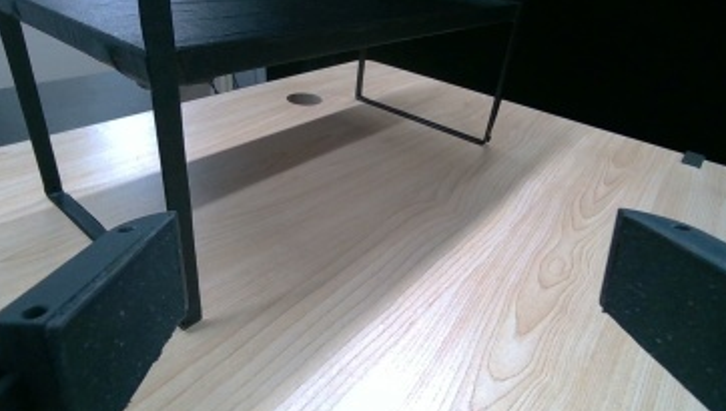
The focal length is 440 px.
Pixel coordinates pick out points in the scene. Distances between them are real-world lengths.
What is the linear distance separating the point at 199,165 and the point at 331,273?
0.789ft

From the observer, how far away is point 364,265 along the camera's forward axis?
1.317ft

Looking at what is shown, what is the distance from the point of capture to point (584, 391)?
0.314m

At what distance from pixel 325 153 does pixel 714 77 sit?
94.4 centimetres

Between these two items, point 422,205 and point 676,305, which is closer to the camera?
point 676,305

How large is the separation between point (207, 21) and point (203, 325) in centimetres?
21.5

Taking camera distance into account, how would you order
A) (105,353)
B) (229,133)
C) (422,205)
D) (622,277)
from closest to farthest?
1. (105,353)
2. (622,277)
3. (422,205)
4. (229,133)

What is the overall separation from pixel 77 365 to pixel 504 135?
0.727 metres

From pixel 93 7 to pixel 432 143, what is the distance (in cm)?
47.3

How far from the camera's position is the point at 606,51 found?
1094 millimetres

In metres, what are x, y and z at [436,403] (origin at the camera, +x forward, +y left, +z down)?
(0.291, -0.048, 0.131)

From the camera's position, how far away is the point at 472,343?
339mm

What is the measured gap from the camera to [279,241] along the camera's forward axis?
1.365 feet

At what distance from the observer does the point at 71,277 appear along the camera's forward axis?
6.5 centimetres

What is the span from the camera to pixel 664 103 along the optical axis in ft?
3.473

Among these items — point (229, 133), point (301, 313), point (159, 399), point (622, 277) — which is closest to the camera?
point (622, 277)

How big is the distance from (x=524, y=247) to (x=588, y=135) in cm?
41.4

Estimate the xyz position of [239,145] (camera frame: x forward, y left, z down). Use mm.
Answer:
(575, 165, -80)

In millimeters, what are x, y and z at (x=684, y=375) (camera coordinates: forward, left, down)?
(79, -56, 30)

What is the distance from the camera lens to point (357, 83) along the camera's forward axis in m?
0.781

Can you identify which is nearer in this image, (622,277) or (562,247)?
(622,277)

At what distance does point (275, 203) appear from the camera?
0.469m
